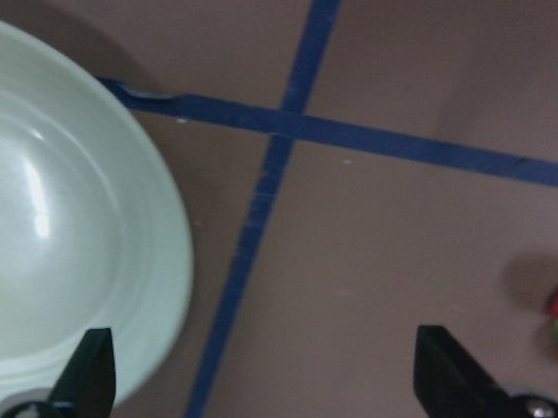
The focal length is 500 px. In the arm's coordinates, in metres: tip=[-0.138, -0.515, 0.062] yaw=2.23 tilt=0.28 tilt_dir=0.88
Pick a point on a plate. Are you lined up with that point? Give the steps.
Plate: at (10, 158)
Spot straight below the gripper: (247, 238)
Gap right in the picture ~ -0.088 m
Gap up in the picture ~ 0.043 m
Picture right, in the arm's axes = (cos(yaw), sin(yaw)) = (cos(2.23), sin(2.23)) = (-0.612, 0.790)
Picture up, in the arm's axes = (-sin(yaw), cos(yaw)) = (-0.790, -0.612)
Move = gap right * picture right + gap up * picture up = -0.088 * (-0.612, 0.790) + 0.043 * (-0.790, -0.612) = (0.020, -0.096) m
New position = tip + move = (-0.138, -0.515) + (0.020, -0.096) = (-0.118, -0.611) m
Distance to move = sqrt(0.020**2 + (-0.096)**2) = 0.098 m
Lined up (within 0.02 m)? 0.098 >= 0.02, so no
